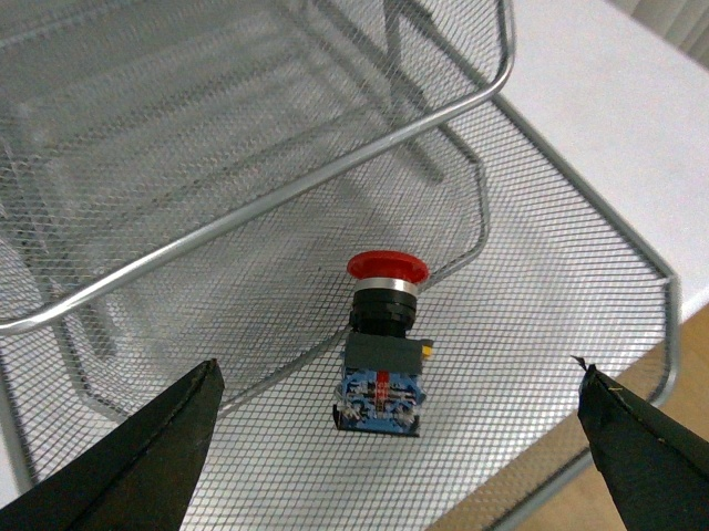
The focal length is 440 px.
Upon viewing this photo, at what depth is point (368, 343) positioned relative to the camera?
0.636 feet

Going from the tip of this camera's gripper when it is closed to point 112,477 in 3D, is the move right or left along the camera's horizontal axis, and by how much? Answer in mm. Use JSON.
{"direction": "left", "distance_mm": 45}

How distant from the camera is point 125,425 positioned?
3.04 inches

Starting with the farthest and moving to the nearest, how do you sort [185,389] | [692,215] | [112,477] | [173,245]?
[692,215], [173,245], [185,389], [112,477]

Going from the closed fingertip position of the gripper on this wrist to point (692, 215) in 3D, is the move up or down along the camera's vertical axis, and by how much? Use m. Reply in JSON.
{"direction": "up", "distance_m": 0.065}

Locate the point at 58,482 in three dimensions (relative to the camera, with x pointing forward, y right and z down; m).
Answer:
(0.064, -0.043, 0.031)

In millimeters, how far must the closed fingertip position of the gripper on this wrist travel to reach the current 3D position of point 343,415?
93

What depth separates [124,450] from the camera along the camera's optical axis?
0.233ft

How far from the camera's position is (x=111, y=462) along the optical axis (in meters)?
0.069

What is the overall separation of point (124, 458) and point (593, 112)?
435 mm

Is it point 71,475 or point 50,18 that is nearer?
point 71,475

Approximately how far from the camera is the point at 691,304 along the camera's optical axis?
0.939 feet

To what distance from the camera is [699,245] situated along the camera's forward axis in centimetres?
32.0

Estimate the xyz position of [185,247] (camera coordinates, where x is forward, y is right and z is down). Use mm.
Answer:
(170, -65, -10)

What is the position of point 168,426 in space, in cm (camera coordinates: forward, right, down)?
(7.8, -3.3, 2.8)

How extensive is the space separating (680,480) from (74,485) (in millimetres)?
96

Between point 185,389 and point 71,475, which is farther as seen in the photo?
point 185,389

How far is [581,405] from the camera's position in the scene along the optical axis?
0.101m

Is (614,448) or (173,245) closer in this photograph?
(614,448)

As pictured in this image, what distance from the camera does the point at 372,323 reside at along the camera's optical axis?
0.205 meters

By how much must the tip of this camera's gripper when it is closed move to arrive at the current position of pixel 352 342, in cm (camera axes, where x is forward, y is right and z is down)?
(9.2, -0.9, 0.9)

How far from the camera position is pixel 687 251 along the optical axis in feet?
1.038

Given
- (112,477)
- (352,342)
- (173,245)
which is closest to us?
(112,477)

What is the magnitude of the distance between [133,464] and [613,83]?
479mm

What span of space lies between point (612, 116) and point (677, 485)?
1.290 feet
